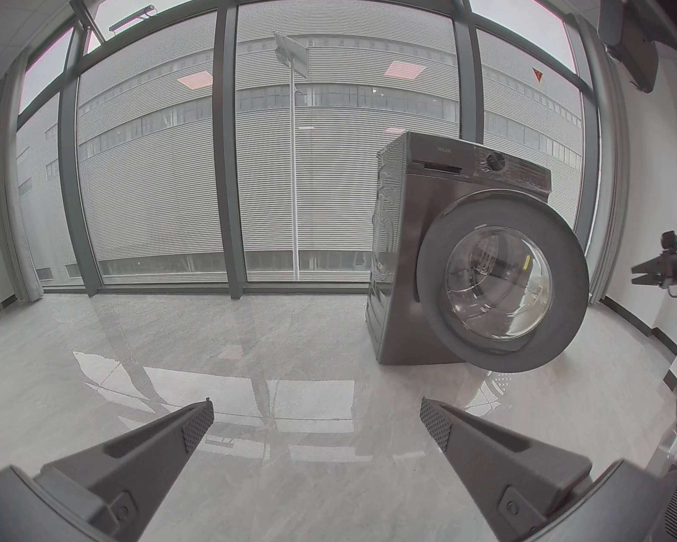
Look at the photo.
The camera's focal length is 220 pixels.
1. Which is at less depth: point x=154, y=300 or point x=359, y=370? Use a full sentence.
Between point x=359, y=370 and point x=154, y=300, the nearer to the camera turns out to be point x=359, y=370.
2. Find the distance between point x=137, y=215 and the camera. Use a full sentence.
The camera sees point x=137, y=215 at a depth of 1.2m.
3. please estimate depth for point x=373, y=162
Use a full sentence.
From where the picture was taken, point x=373, y=162 is about 1.3m away.
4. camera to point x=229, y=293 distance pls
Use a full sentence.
In this image, the depth of point x=229, y=293 is roughly 1.4m.
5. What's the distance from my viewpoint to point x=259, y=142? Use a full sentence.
In camera coordinates, point x=259, y=142 has a depth of 1.2m.
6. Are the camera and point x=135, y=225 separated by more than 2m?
No.
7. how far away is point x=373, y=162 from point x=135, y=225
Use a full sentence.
Between point x=135, y=225 and point x=373, y=162, the distance is 1.7m.
